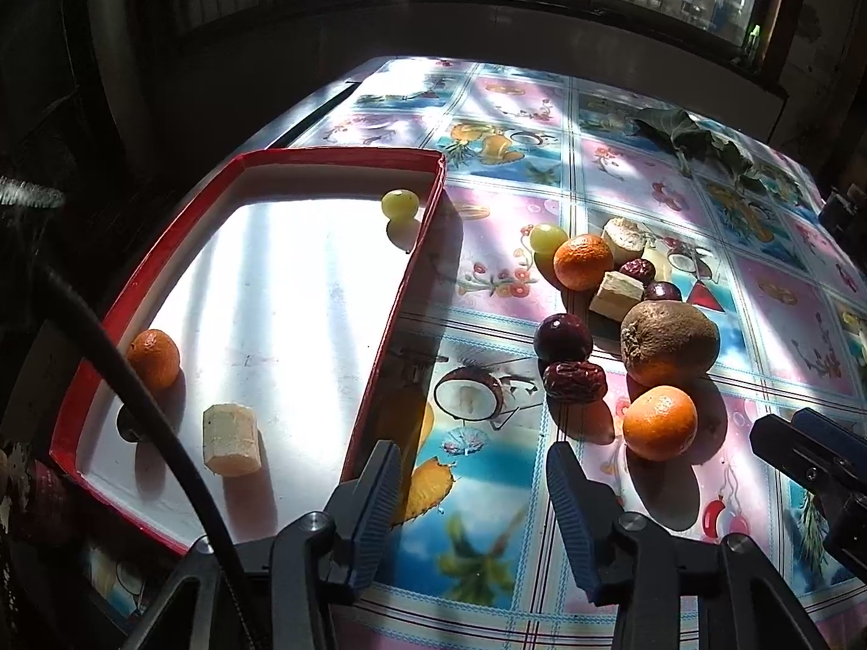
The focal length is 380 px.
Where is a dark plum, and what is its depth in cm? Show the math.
Pixel: (564, 337)
Edges: (533, 340), (591, 335)
Apparent span = sqrt((591 - 533)^2 + (340 - 335)^2) = 58 px
Real span: about 3.0 cm
Depth = focal length * real span / apparent span = 380 * 3.0 / 58 = 19.7 cm
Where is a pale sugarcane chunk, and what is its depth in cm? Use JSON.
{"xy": [231, 445], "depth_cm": 13.3}
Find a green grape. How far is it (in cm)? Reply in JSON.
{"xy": [547, 237], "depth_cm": 23.2}
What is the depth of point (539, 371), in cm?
19.5
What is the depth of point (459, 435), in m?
0.17
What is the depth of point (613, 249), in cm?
23.6
